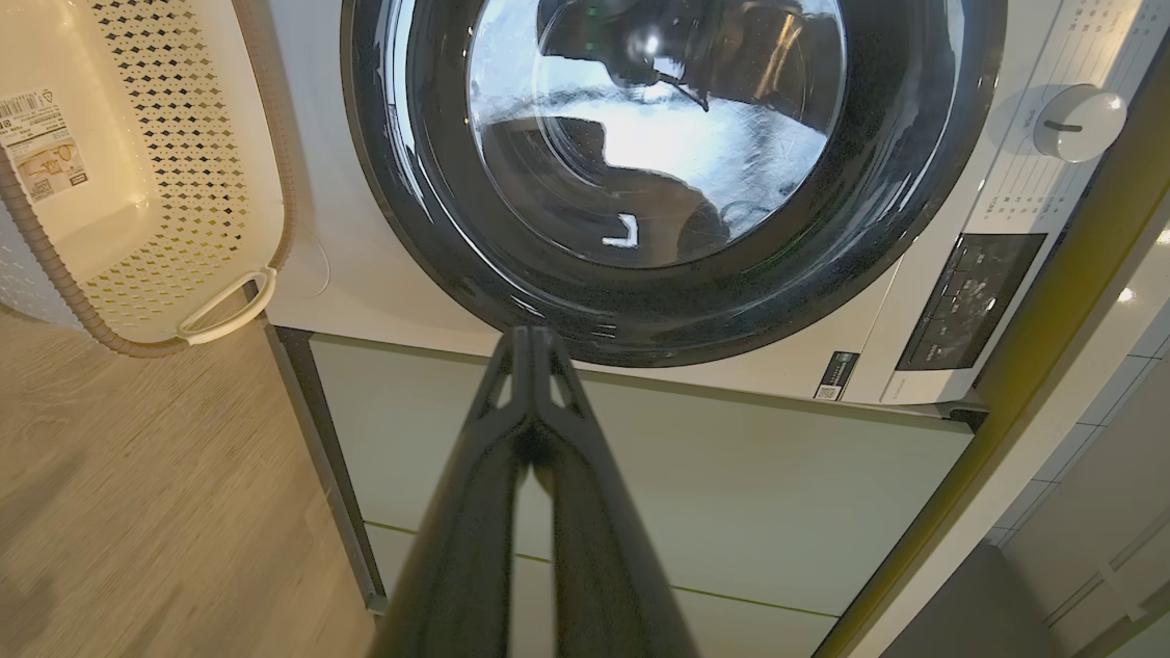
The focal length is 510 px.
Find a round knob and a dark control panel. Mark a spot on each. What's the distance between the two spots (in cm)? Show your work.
Round knob: pixel (1074, 123), depth ≈ 34.5 cm
Dark control panel: pixel (971, 298), depth ≈ 43.6 cm
Difference across the image ≈ 13.0 cm
Depth difference = 43.6 − 34.5 = 9.1 cm
Total distance = √(difference across the image² + depth difference²) = √(13.0² + 9.1²) = 15.9 cm
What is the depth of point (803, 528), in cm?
60.7
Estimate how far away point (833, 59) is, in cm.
38.0
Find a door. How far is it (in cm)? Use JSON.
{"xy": [408, 168], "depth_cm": 44.8}
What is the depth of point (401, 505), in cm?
79.5
